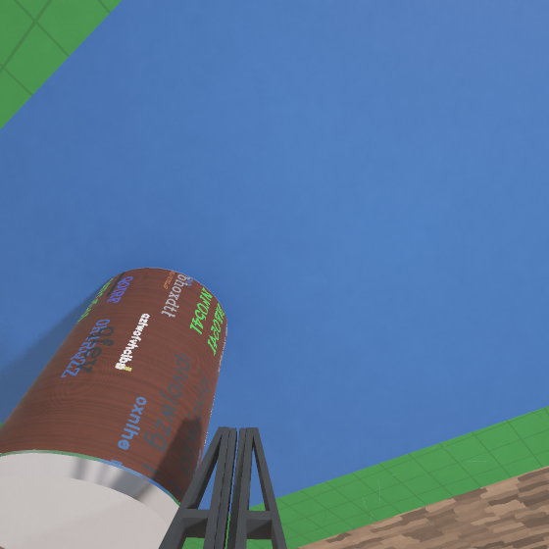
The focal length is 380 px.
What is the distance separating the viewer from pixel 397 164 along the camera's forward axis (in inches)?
6.51

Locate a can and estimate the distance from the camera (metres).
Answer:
(115,419), 0.121 metres

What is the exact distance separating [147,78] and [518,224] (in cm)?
17.8

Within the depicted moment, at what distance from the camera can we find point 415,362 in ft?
0.753

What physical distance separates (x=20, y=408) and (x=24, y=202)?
0.102 m

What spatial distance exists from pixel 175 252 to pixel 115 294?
36 millimetres

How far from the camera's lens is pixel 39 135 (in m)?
0.163

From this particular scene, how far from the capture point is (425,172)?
0.167m

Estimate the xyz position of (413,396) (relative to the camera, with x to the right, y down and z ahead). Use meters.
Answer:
(0.091, 0.080, 0.246)

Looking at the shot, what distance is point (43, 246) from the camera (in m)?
0.193

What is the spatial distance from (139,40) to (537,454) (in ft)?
1.168

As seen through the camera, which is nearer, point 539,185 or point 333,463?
point 539,185

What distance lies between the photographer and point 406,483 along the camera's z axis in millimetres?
303

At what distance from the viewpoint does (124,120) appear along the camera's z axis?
0.159 meters

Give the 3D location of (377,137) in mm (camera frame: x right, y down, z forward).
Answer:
(44, -58, 160)

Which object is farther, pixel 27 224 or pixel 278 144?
pixel 27 224

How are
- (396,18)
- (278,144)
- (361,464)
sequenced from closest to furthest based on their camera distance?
(396,18), (278,144), (361,464)

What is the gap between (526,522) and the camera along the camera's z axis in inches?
59.57
